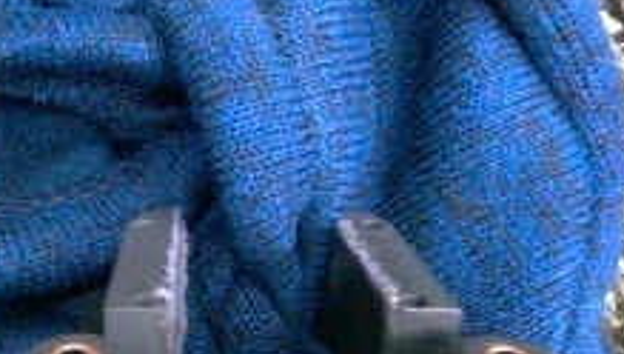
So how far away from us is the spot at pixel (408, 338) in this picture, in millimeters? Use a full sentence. In this image, the depth of the spot at pixel (408, 338) is roughly 76 mm.
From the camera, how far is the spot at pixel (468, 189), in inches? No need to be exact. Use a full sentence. Measured from the camera, the spot at pixel (468, 189) is 4 in away.
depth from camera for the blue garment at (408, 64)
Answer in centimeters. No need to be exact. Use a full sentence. The blue garment at (408, 64) appears at a camera distance of 10 cm.
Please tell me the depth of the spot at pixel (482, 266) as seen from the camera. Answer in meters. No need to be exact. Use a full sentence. From the lens, the spot at pixel (482, 266) is about 0.10 m away.
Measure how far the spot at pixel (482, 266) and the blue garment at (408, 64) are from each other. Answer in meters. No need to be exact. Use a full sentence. The 3D distance between the spot at pixel (482, 266) and the blue garment at (408, 64) comes to 0.03 m.
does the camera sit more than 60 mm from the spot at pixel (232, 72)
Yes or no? yes
